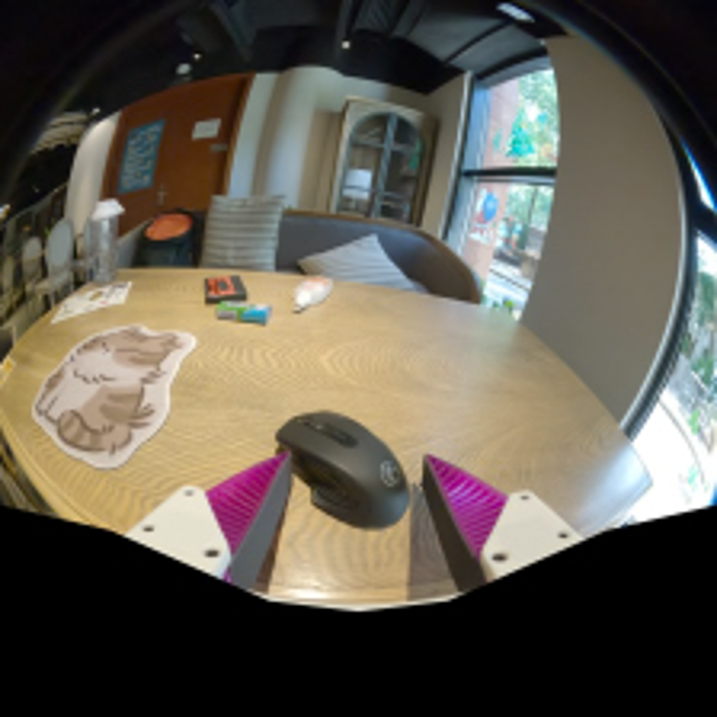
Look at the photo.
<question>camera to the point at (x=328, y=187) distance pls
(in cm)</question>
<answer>225 centimeters</answer>
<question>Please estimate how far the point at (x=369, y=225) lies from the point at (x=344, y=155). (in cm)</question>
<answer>107 centimeters</answer>
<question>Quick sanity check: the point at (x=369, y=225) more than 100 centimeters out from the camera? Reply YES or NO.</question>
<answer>YES</answer>
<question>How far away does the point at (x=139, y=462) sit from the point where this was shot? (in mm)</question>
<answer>164 millimeters</answer>
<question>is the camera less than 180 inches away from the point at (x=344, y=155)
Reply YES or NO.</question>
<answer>YES</answer>
